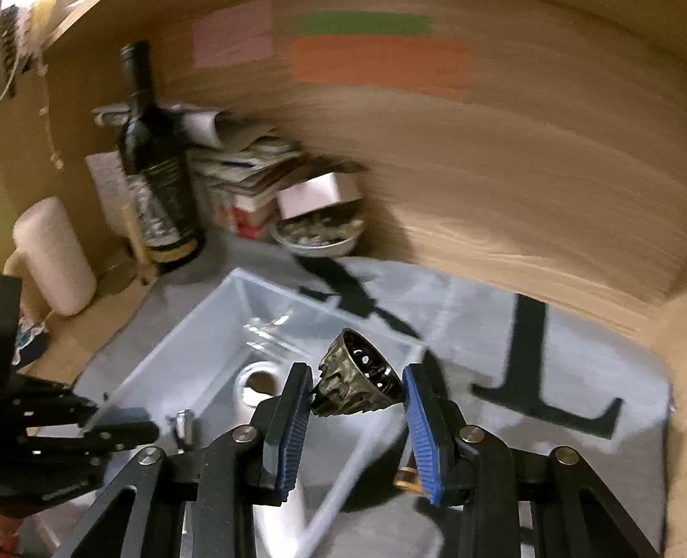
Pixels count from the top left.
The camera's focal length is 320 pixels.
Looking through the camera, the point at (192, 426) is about 22.0 centimetres away.
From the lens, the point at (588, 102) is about 21.3 centimetres away.
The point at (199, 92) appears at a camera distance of 40.3 centimetres.
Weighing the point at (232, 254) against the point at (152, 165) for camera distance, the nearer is the point at (152, 165).
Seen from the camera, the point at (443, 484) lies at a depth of 6.3 centimetres.
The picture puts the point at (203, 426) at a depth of 22.9 centimetres.
